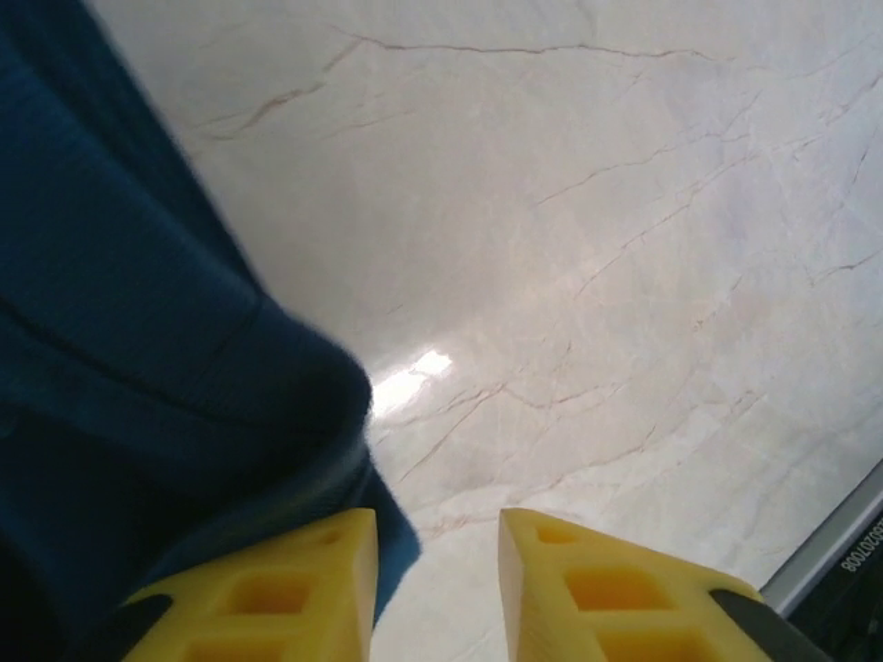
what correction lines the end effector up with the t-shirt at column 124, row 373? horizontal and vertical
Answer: The move is 5.2 centimetres to the left and 2.7 centimetres up.
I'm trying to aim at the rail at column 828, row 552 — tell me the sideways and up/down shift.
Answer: Go 18.8 centimetres to the right and 13.4 centimetres down.
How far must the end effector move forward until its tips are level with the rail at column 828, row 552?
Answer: The rail at column 828, row 552: 11.6 centimetres.
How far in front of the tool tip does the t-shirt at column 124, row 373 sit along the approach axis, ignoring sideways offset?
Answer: 1.0 centimetres in the pointing direction.
